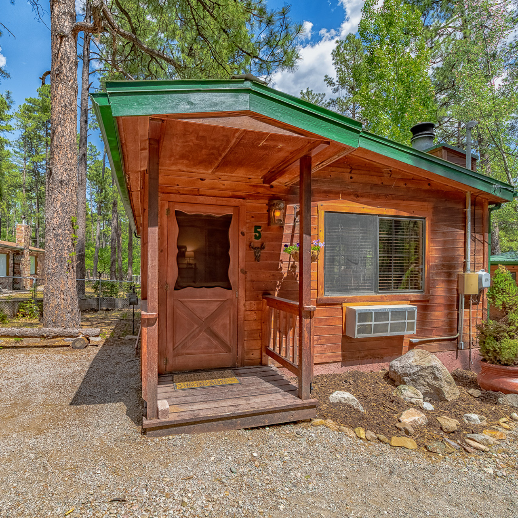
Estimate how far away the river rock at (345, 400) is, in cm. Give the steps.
Opposite edges: (329, 397), (363, 408)
Actual span ≈ 37.8 cm
Span in the image = √((363 - 329)² + (408 - 397)²) = 36 px
Focal length ≈ 310 px
Depth = focal length × actual span / span in the image = 310 × 37.8 / 36 = 325.5 cm
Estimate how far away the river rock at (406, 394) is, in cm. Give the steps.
Opposite edges: (396, 387), (423, 401)
Actual span ≈ 33.8 cm
Span in the image = √((423 - 396)² + (401 - 387)²) = 30 px
Depth = focal length × actual span / span in the image = 310 × 33.8 / 30 = 349.3 cm
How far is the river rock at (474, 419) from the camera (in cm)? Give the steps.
Opposite edges: (463, 416), (485, 422)
Actual span ≈ 23.1 cm
Span in the image = √((485 - 463)² + (422 - 416)²) = 23 px
Depth = focal length × actual span / span in the image = 310 × 23.1 / 23 = 311.3 cm
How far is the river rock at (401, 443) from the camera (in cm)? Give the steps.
Opposite edges: (389, 441), (417, 446)
Actual span ≈ 23.8 cm
Span in the image = √((417 - 389)² + (446 - 441)²) = 28 px
Depth = focal length × actual span / span in the image = 310 × 23.8 / 28 = 263.5 cm
